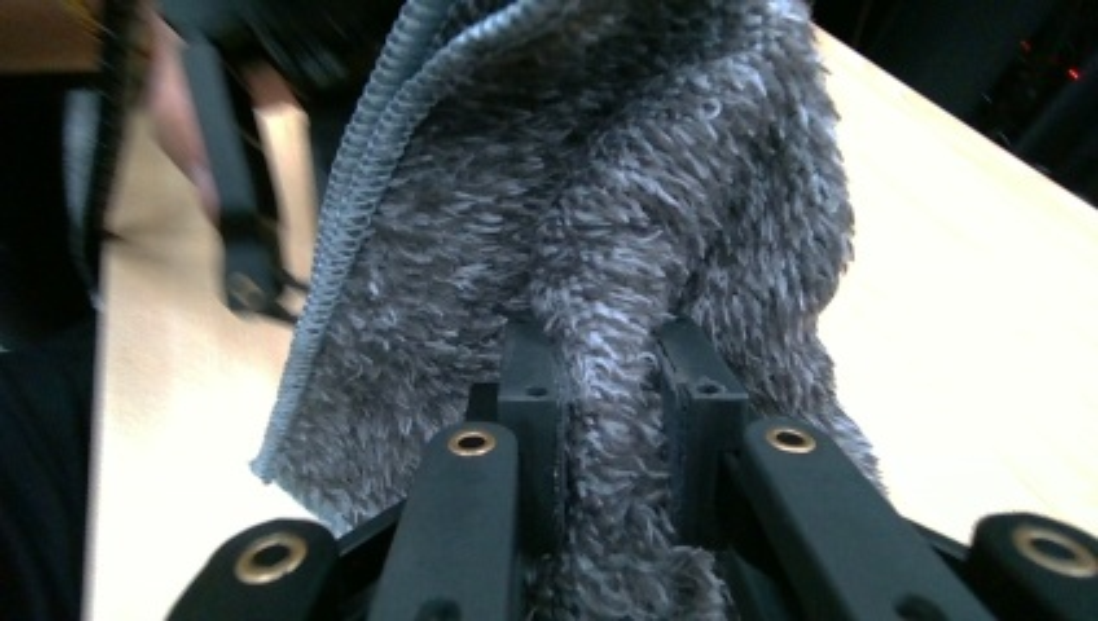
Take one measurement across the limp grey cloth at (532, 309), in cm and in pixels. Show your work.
Physical span ≈ 8.6 cm
Endpoints: (306, 309), (822, 309)
Span in the image = 822 − 306 = 516 px
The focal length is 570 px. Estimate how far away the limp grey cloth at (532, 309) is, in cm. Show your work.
Distance = focal length × physical span / span in the image = 570 × 8.6 / 516 = 9.5 cm
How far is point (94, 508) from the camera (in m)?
0.179
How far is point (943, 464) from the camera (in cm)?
23.7
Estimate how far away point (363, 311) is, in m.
0.095
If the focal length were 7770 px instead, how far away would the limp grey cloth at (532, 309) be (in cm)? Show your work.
Distance = focal length × physical span / span in the image = 7770 × 8.6 / 516 = 129.5 cm
